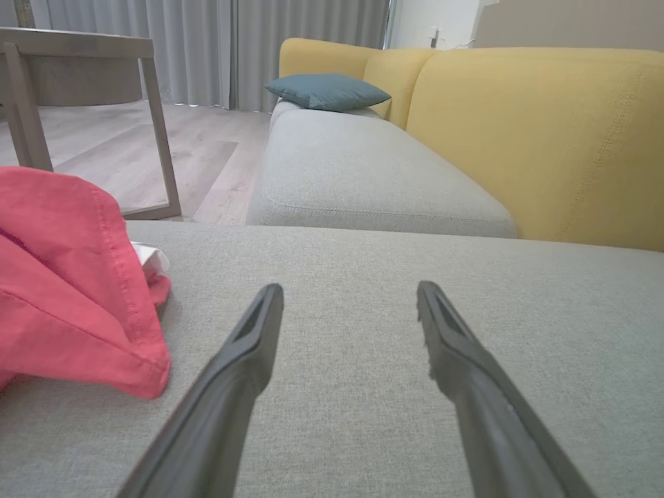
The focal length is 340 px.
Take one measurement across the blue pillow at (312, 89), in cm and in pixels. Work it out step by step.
Actual span ≈ 65.4 cm
Endpoints: (265, 86), (390, 96)
Span in pixels = √((390 - 265)² + (96 - 86)²) = 125 px
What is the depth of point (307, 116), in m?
1.305
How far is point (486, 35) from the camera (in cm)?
150.1
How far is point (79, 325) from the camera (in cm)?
19.4
